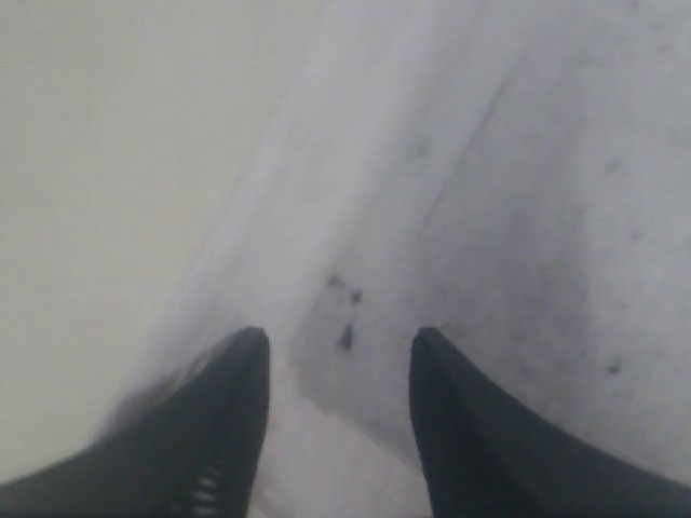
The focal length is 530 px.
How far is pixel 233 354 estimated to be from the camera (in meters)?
0.101

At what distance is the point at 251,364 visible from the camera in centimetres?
9.8

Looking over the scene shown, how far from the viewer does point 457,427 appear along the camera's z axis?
0.084 metres

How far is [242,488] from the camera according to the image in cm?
9.5

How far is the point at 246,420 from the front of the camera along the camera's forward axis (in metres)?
0.096

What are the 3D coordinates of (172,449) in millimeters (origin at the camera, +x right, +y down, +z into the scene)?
(-22, 27, 67)

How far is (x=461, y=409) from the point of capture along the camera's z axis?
3.29 inches

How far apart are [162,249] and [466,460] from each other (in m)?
0.137

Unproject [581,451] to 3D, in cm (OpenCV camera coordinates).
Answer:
(3.1, 2.8, 7.0)

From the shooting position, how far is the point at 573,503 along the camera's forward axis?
5.4 cm

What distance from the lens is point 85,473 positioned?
60mm

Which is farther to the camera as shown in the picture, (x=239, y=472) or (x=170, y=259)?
(x=170, y=259)

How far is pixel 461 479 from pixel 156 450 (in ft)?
0.148

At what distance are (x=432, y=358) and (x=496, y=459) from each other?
36 mm

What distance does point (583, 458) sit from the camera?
0.068 m

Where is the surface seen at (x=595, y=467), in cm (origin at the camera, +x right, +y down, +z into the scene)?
(3.0, 2.8, 6.4)

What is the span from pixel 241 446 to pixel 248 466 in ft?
0.033

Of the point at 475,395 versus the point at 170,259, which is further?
the point at 170,259

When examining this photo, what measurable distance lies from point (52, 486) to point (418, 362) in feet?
0.237

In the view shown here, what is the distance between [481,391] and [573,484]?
0.099 ft
